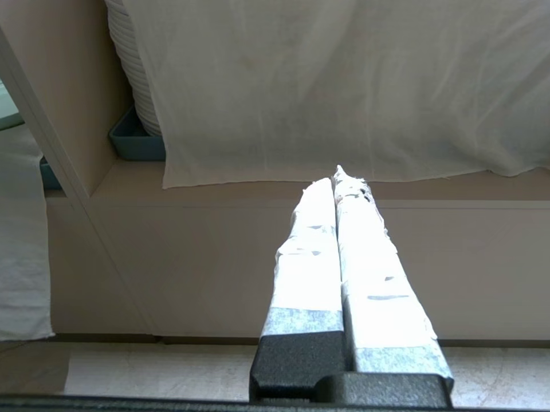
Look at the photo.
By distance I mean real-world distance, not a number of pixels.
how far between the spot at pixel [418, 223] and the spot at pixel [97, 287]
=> Roughly 50.8 centimetres in a straight line.
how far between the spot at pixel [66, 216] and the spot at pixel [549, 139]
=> Roughly 64.8 centimetres in a straight line.
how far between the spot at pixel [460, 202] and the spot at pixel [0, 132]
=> Roughly 58.3 centimetres in a straight line.
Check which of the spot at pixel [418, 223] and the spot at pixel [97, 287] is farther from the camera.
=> That's the spot at pixel [97, 287].
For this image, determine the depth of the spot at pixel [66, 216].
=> Roughly 51.4 centimetres from the viewpoint.
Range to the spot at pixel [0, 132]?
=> I'd estimate 48.4 centimetres.
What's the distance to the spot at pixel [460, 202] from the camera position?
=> Depth: 44.4 centimetres.
